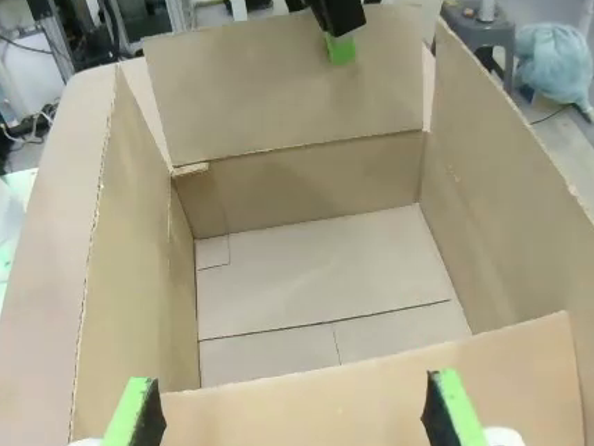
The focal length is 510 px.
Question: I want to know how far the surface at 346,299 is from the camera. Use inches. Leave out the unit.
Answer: 20.1

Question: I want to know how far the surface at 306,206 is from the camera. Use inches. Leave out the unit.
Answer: 22.2

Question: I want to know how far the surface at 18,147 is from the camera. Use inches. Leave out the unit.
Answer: 83.1

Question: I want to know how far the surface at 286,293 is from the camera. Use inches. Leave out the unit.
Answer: 20.7

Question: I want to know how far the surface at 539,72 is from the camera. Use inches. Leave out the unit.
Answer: 82.4

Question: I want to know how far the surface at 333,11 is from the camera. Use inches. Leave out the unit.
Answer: 12.9

